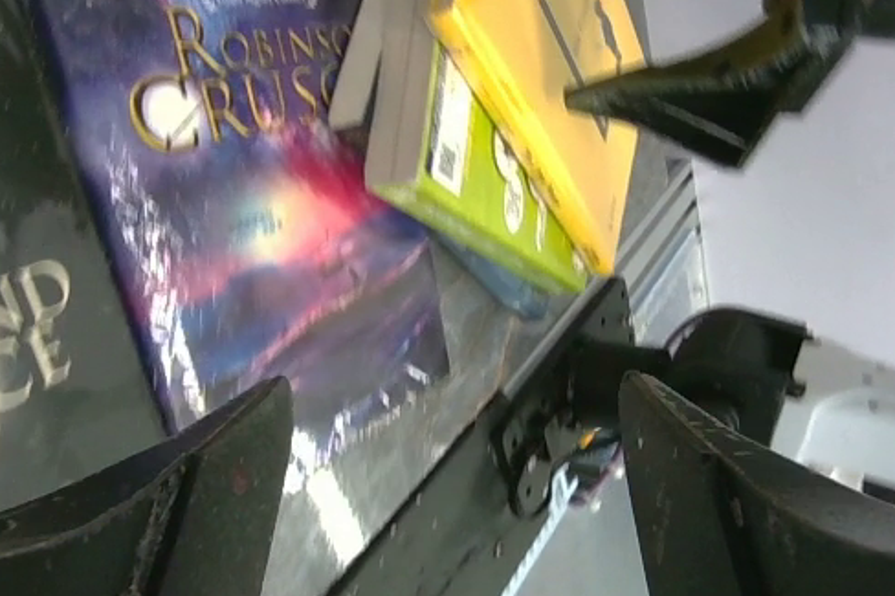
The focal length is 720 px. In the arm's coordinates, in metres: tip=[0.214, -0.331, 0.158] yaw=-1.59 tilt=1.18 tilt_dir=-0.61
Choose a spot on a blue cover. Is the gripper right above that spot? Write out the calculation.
Blue cover: at (193, 10)
Spot straight below the gripper: (134, 364)
Gap right in the picture ≈ 0.017 m
Gap up in the picture ≈ 0.115 m
Picture right, in the arm's axes = (cos(yaw), sin(yaw)) = (cos(-1.59), sin(-1.59)) = (-0.019, -1.000)
Picture up, in the arm's axes = (-sin(yaw), cos(yaw)) = (1.000, -0.019)
Move = gap right × picture right + gap up × picture up = 0.017 × (-0.019, -1.000) + 0.115 × (1.000, -0.019) = (0.115, -0.019) m
New position = tip + move = (0.214, -0.331) + (0.115, -0.019) = (0.329, -0.350) m
Distance to move = √(0.115² + (-0.019)²) = 0.117 m
Lined up (within 0.02 m)? 0.117 ≥ 0.02, so no
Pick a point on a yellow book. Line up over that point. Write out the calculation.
Yellow book: at (529, 13)
Spot straight below the gripper: (134, 364)
Gap right in the picture ≈ 0.143 m
Gap up in the picture ≈ 0.143 m
Picture right, in the arm's axes = (cos(yaw), sin(yaw)) = (cos(-1.59), sin(-1.59)) = (-0.019, -1.000)
Picture up, in the arm's axes = (-sin(yaw), cos(yaw)) = (1.000, -0.019)
Move = gap right × picture right + gap up × picture up = 0.143 × (-0.019, -1.000) + 0.143 × (1.000, -0.019) = (0.140, -0.146) m
New position = tip + move = (0.214, -0.331) + (0.140, -0.146) = (0.354, -0.477) m
Distance to move = √(0.140² + (-0.146)²) = 0.202 m
Lined up to begin with (within 0.02 m)? 0.202 ≥ 0.02, so no
